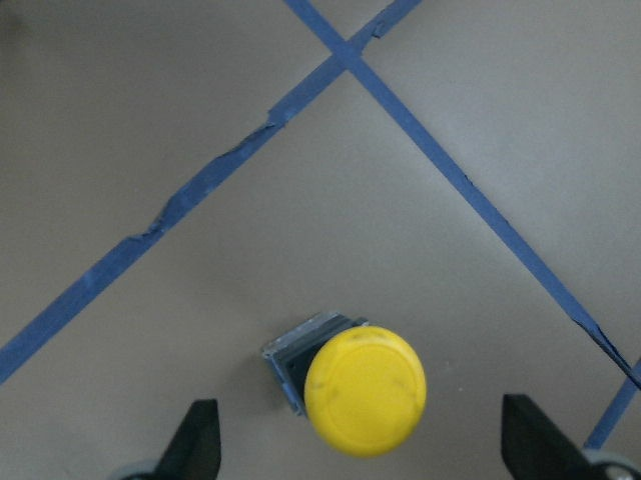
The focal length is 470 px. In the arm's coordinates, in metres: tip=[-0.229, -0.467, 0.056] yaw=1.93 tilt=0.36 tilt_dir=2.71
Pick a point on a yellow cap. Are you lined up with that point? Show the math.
Yellow cap: at (366, 387)
Where the gripper would land: (355, 406)
Error right in the image ≈ 0.003 m
Error up in the image ≈ 0.006 m
Image right, in the arm's axes = (cos(yaw), sin(yaw)) = (cos(1.93), sin(1.93)) = (-0.352, 0.936)
Image up, in the arm's axes = (-sin(yaw), cos(yaw)) = (-0.936, -0.352)
Move = error right * image right + error up * image up = 0.003 * (-0.352, 0.936) + 0.006 * (-0.936, -0.352) = (-0.007, 0.001) m
Goal = tip + move = (-0.229, -0.467) + (-0.007, 0.001) = (-0.236, -0.466) m
Distance to move = sqrt((-0.007)^2 + 0.001^2) = 0.007 m
Lined up (within 0.02 m)? 0.007 < 0.02, so yes
